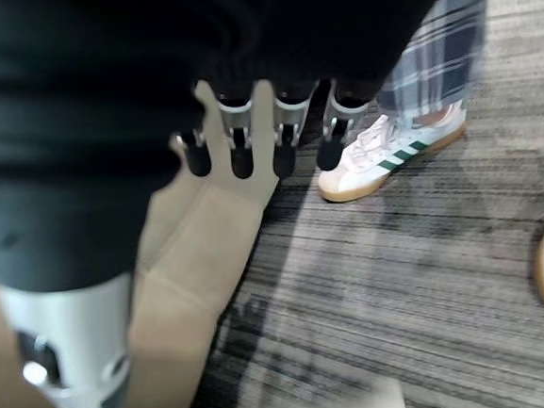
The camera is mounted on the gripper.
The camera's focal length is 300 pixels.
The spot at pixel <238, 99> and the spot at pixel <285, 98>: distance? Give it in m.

Measured point to point, the spot at pixel <238, 99> and the spot at pixel <285, 98> are 0.023 meters apart.

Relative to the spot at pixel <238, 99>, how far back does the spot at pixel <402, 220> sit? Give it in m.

The spot at pixel <402, 220> is more remote from the camera than the spot at pixel <238, 99> by 0.374 meters.

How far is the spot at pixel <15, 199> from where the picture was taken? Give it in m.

The camera sees the spot at pixel <15, 199> at a depth of 0.050 meters.

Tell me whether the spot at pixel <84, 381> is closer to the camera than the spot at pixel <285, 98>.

Yes.

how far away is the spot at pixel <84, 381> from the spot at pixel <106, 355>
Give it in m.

Straight-line distance, the spot at pixel <106, 355> to the spot at pixel <84, 381>: 0.006 meters.

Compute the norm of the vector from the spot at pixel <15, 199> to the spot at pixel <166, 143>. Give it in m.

Between the spot at pixel <15, 199> and the spot at pixel <166, 143>, the distance is 0.027 meters.

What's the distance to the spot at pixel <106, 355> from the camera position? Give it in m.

The range from the camera to the spot at pixel <106, 355> is 0.066 meters.

